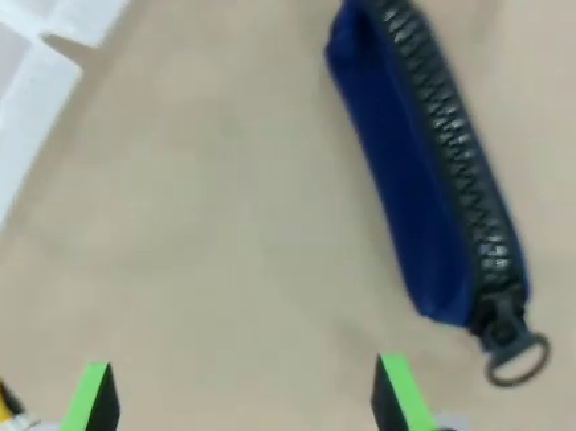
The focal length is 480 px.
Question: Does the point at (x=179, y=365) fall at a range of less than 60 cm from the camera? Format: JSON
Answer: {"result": true}

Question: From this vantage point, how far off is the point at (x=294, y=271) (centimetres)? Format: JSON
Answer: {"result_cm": 33.2}

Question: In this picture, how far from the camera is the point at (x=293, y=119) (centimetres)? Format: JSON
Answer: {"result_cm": 33.5}

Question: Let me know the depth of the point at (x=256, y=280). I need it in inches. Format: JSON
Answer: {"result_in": 13.3}

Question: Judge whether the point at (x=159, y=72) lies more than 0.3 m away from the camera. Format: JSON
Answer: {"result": true}

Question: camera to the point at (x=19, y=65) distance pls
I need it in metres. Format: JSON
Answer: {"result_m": 0.398}

